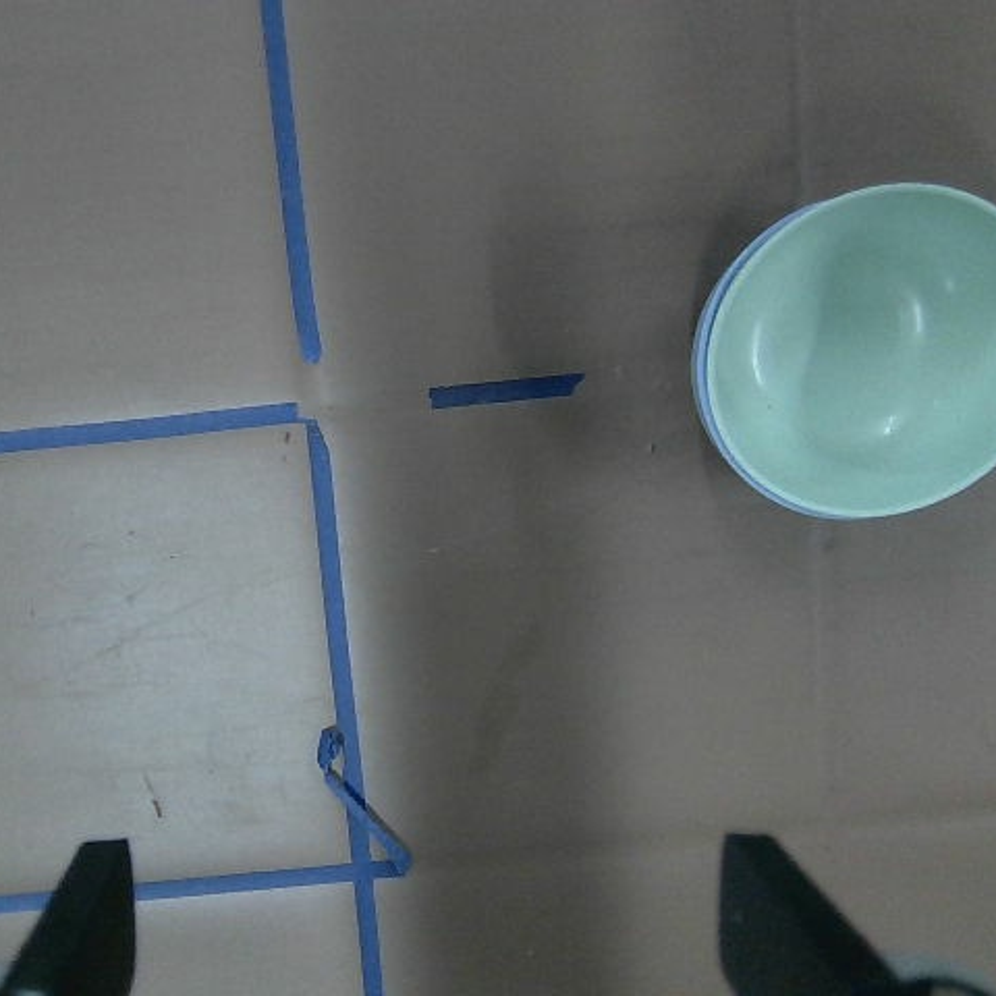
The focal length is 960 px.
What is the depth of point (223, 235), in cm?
44.7
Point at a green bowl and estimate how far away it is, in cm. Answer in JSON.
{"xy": [870, 341], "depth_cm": 43.5}
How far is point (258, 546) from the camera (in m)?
0.47
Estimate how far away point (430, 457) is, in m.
0.46
